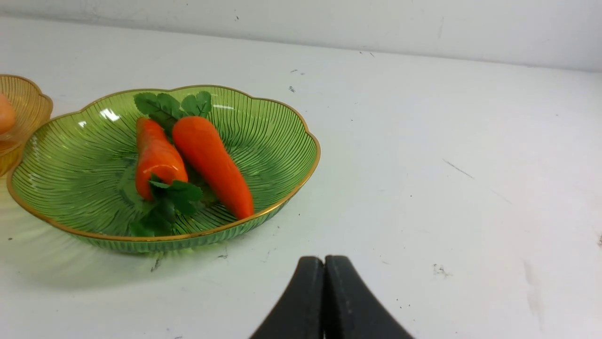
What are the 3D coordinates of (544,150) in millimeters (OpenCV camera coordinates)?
(268, -31, 490)

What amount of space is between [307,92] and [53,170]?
1.059ft

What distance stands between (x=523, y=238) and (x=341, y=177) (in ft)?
0.55

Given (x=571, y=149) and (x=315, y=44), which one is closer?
(x=571, y=149)

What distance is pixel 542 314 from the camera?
0.30m

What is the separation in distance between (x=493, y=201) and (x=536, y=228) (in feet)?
0.14

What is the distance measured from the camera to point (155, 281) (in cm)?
29.9

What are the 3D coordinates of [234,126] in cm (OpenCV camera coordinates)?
(-8.1, -5.4, 45.7)

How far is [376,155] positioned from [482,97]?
241mm

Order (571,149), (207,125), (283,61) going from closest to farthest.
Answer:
(207,125), (571,149), (283,61)

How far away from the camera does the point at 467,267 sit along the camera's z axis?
1.084 feet

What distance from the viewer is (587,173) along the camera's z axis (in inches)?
17.93

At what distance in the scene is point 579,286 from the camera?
0.32m

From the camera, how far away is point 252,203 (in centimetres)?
34.7

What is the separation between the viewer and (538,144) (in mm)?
500

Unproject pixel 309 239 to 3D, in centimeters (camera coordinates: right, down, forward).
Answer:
(-0.1, 5.0, 34.4)

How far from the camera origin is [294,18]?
2.373 feet

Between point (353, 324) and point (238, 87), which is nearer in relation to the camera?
point (353, 324)

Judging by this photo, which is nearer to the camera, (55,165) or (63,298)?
(63,298)

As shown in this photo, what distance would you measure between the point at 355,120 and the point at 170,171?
254 mm

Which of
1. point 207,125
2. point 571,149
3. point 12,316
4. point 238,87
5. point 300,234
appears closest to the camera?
point 12,316

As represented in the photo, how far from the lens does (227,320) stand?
0.908ft

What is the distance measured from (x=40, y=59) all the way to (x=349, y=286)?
2.222 ft
